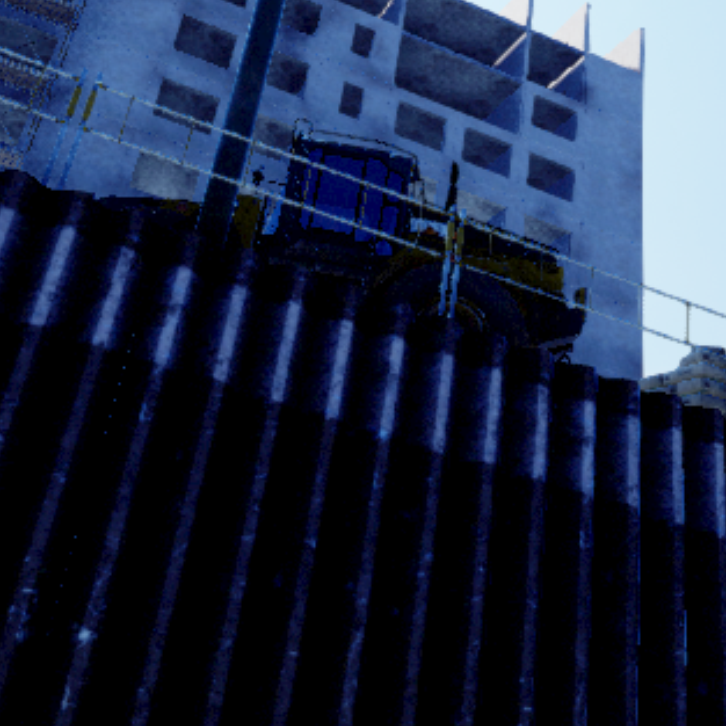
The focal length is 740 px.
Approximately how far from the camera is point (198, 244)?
6.11 metres

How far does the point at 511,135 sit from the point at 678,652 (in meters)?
38.2

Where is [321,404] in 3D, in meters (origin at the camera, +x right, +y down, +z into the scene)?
(-0.39, 0.33, 6.30)

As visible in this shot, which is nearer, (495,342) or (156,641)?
(156,641)

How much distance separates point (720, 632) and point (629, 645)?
3.32 ft

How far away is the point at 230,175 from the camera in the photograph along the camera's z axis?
7226 millimetres

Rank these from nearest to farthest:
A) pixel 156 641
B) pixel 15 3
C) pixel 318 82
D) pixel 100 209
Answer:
pixel 156 641
pixel 100 209
pixel 15 3
pixel 318 82

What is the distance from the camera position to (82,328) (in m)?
5.58

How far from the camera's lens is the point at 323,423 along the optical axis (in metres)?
6.23

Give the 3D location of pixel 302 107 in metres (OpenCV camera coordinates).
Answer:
(-3.14, -12.84, 36.37)

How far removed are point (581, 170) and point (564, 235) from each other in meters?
3.84

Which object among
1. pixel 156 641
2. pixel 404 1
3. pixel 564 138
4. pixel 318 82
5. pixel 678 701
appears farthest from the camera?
pixel 564 138

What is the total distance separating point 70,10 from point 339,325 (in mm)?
31304

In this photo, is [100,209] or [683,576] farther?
[683,576]

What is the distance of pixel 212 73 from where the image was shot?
3451cm

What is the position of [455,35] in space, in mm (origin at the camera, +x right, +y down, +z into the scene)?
(5377, -20106, 45819)

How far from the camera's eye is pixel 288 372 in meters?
6.21

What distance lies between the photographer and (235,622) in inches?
217

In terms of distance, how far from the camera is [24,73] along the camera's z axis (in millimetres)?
28804

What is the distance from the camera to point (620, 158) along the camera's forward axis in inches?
1780

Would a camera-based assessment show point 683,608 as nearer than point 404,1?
Yes

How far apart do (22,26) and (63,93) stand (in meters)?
4.00

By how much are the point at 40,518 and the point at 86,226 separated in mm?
2354
